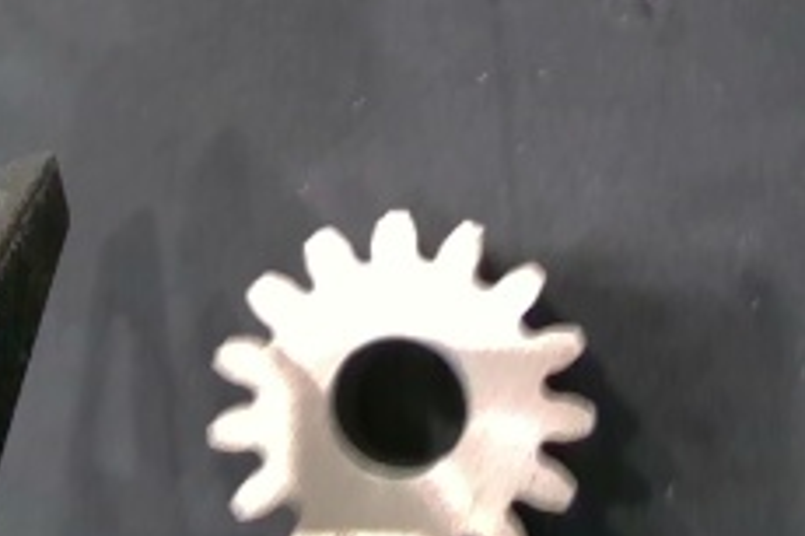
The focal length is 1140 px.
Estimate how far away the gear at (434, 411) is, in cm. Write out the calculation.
Real size ≈ 3.7 cm
Edge pixels: (257, 394), (588, 426)
Apparent size = √((588 - 257)² + (426 - 394)²) = 333 px
Depth = focal length × real size / apparent size = 1140 × 3.7 / 333 = 12.7 cm
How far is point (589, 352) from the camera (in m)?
0.15
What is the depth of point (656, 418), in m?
0.15
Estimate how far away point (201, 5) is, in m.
0.16
